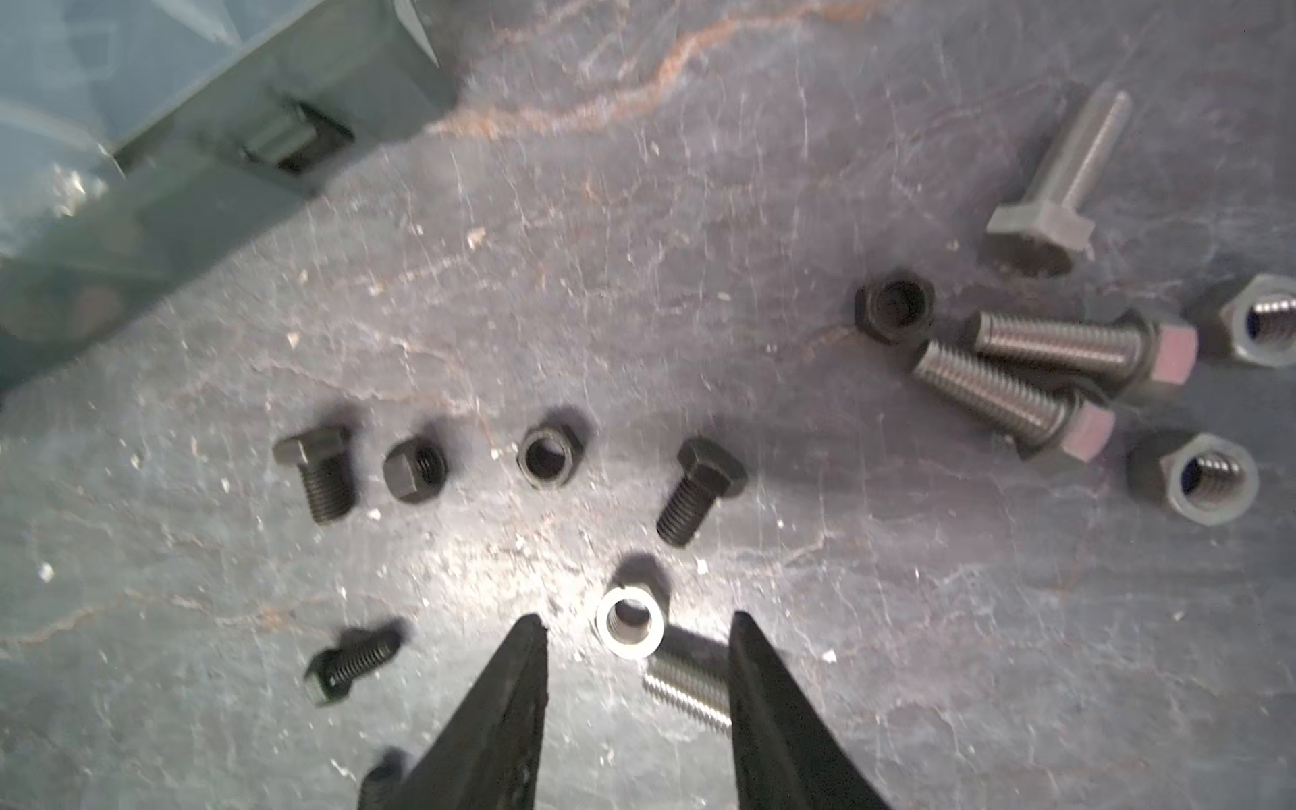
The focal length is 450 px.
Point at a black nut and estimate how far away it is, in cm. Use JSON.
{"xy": [898, 299], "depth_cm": 14.8}
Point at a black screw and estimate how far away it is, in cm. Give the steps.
Pixel: (312, 451)
Edges: (306, 432), (334, 519)
Size in pixels = √((334 - 306)² + (519 - 432)²) = 91 px
Physical size ≈ 3.4 cm
Depth = focal length · physical size / size in pixels = 450 · 3.4 / 91 = 16.8 cm
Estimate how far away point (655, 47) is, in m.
0.164
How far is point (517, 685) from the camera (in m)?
0.078
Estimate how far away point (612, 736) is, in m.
0.174
